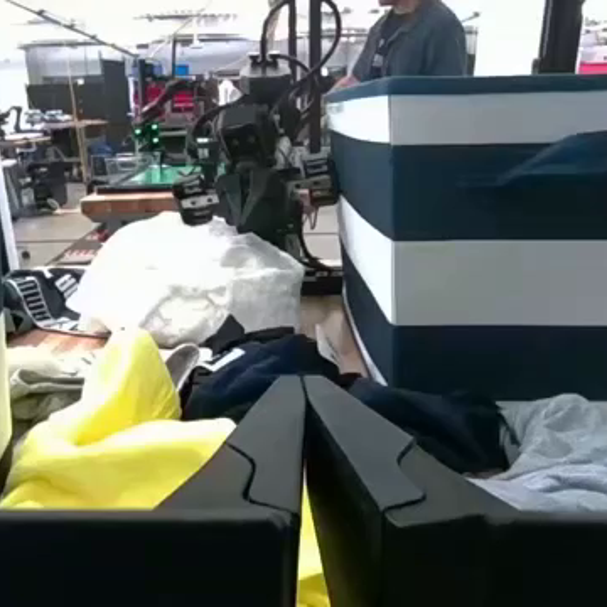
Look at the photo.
Q1. vertical distance from gripper axis to the dark garment at pixel (452, 422) (gripper frame)?
(A) down 15.3 centimeters
(B) up 15.3 centimeters
A1. (A)

Q2. Say how the jaws should travel, in their own frame, to arrive at the yellow garment at pixel (112, 452).
(A) left 7.9 centimeters, down 9.7 centimeters, forward 12.2 centimeters
(B) left 7.9 centimeters, up 9.7 centimeters, forward 12.2 centimeters
(C) right 7.9 centimeters, down 9.7 centimeters, forward 12.2 centimeters
(D) right 7.9 centimeters, up 9.7 centimeters, forward 12.2 centimeters
A2. (A)

Q3. How far must the end effector travel sideways and vertically to aim directly at the grey garment at pixel (577, 472)?
(A) right 17.6 centimeters, up 14.2 centimeters
(B) left 17.6 centimeters, up 14.2 centimeters
(C) right 17.6 centimeters, down 14.2 centimeters
(D) left 17.6 centimeters, down 14.2 centimeters
A3. (C)

Q4. how much further does the gripper need to advance to be level with the dark garment at pixel (452, 422)
(A) 24.0 centimeters
(B) 13.7 centimeters
A4. (A)

Q5. Estimate the distance from the camera to the grey garment at pixel (577, 472).
(A) 31.4 centimeters
(B) 15.3 centimeters
A5. (A)

Q6. If I wanted my jaws lined up with the dark garment at pixel (452, 422), how far would I slide sideways?
(A) left 12.8 centimeters
(B) right 12.8 centimeters
A6. (B)

